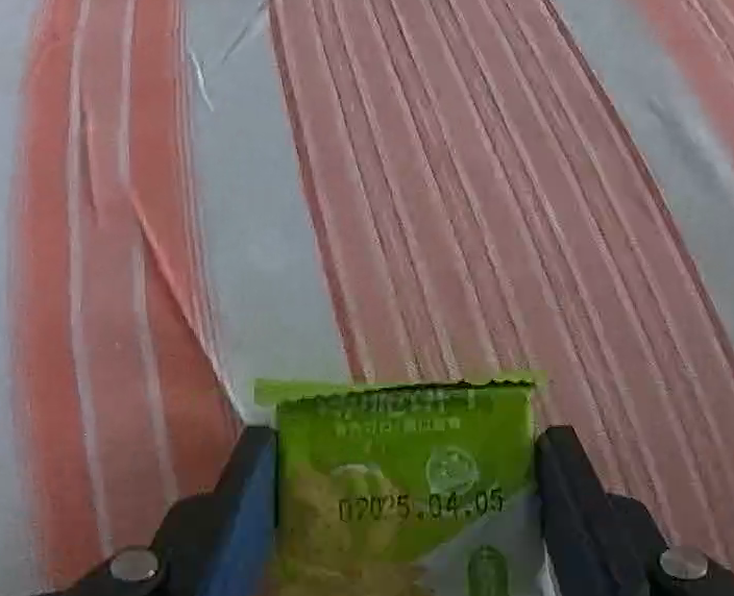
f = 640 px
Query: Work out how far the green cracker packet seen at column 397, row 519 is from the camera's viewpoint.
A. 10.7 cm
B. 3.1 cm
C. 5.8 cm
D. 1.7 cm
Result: A
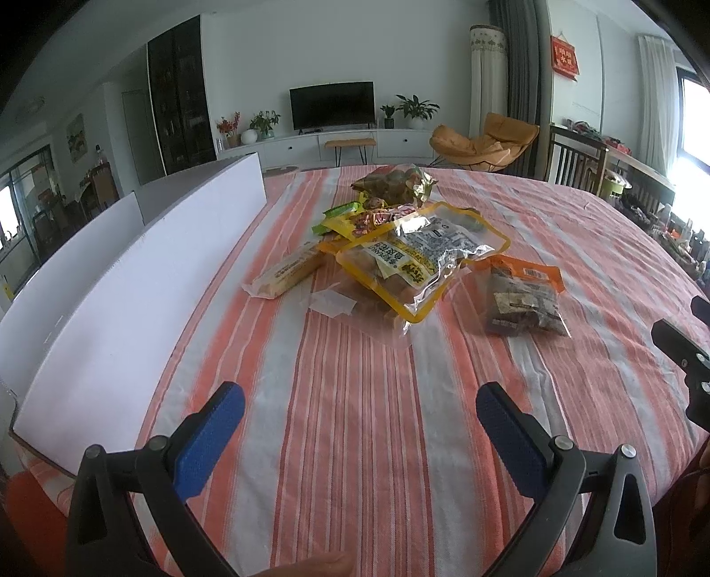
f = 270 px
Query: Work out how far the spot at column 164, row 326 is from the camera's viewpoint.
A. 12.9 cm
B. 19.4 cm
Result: B
